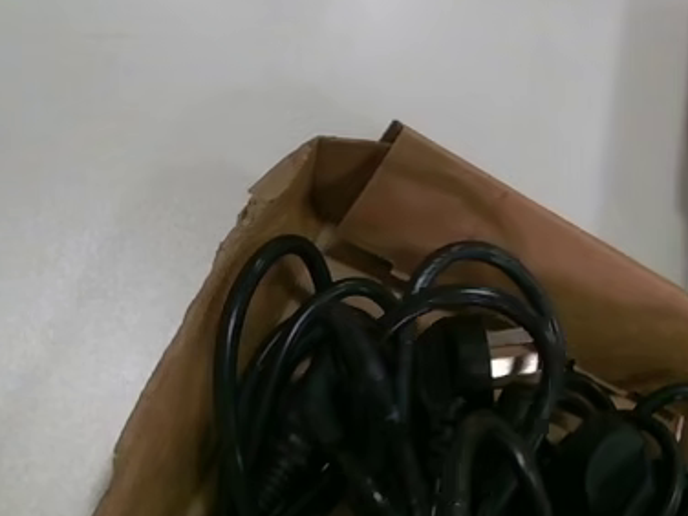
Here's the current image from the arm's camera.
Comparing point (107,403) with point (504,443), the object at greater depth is point (107,403).
